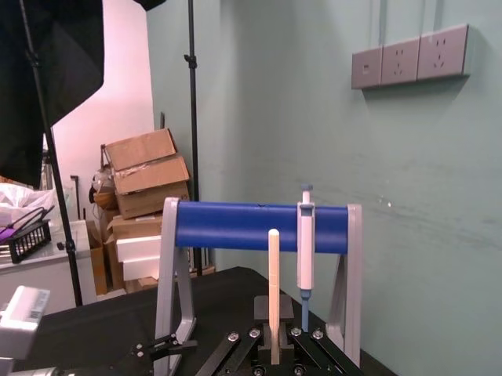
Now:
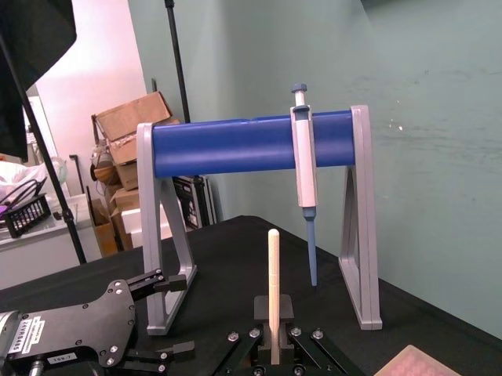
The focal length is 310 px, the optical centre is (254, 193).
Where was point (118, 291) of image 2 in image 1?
[140, 354]
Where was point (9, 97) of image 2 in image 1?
[34, 131]
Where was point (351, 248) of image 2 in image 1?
[337, 318]
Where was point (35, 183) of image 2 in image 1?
[42, 211]
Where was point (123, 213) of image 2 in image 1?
[118, 242]
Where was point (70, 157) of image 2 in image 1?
[71, 177]
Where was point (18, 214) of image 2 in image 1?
[21, 239]
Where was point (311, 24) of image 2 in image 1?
[318, 100]
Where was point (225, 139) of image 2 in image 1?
[240, 221]
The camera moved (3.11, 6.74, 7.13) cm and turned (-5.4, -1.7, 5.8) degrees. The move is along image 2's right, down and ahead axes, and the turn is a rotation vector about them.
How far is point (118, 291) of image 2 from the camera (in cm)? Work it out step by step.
Match in image 1: (140, 354)
Lens distortion: small
Without the rotation = (140, 354) rotated by (5.4, 1.7, -5.8) degrees = (170, 327)
Parallax in x = 170 − 118 = 52 px
Pixels from centre = 170 − 254 = -84 px
Depth = (focal length × move right − pixels from centre × move ahead) ÷ parallax = (310 × 3.11 − (-84) × 7.13) ÷ 52 = (964.1 − (-598.92)) ÷ 52 = 1563.02 ÷ 52 = 30.1 cm
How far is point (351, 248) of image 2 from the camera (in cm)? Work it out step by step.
Match in image 1: (337, 318)
Lens distortion: small
Without the rotation = (337, 318) rotated by (5.4, 1.7, -5.8) degrees = (355, 277)
Parallax in y = 277 − 248 = 29 px
Pixels from centre = 277 − 193 = 84 px
Depth = (focal length × move down − pixels from centre × move ahead) ÷ parallax = (310 × 6.74 − 84 × 7.13) ÷ 29 = (2089.4 − 598.92) ÷ 29 = 1490.48 ÷ 29 = 51.4 cm
